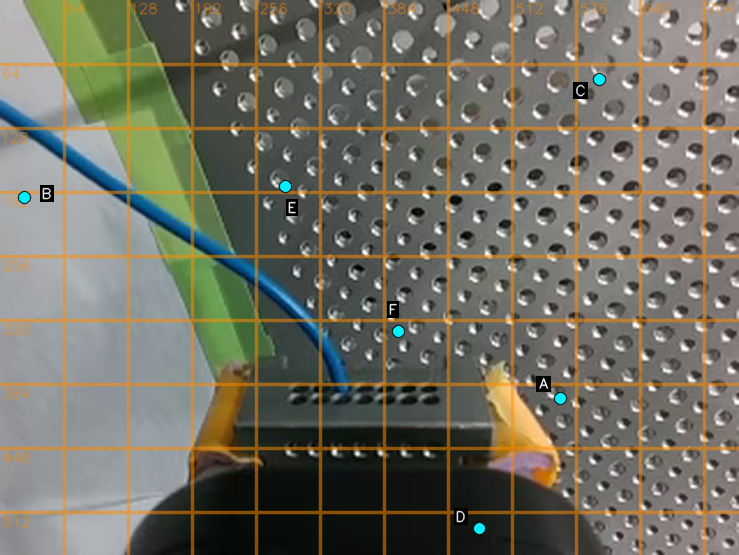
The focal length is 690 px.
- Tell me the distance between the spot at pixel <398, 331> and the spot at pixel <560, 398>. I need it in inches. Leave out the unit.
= 3.8
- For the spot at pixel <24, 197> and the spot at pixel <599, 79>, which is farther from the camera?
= spot at pixel <24, 197>
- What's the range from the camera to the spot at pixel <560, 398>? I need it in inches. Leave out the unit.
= 15.3
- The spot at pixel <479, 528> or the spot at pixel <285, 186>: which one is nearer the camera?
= spot at pixel <479, 528>
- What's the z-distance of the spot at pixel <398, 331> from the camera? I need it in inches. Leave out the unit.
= 15.1
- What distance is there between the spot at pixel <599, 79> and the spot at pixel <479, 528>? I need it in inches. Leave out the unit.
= 11.1
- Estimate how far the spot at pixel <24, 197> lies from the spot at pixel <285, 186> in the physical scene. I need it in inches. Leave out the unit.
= 5.8
